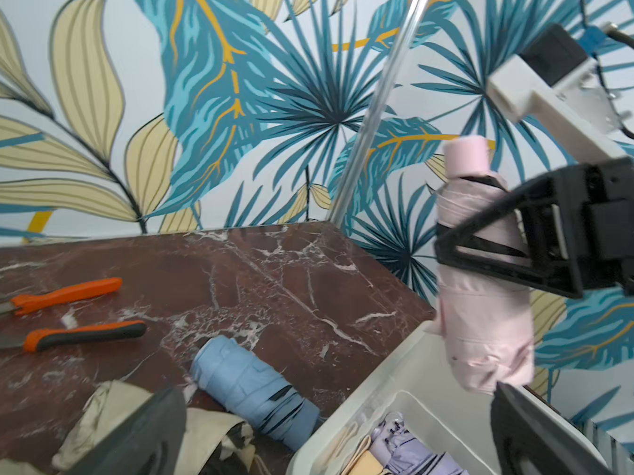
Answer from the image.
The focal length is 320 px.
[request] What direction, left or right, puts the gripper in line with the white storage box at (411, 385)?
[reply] right
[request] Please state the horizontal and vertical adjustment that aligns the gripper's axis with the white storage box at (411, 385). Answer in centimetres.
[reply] right 10.6 and down 29.5
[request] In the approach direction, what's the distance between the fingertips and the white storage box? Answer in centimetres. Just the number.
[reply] 22.5
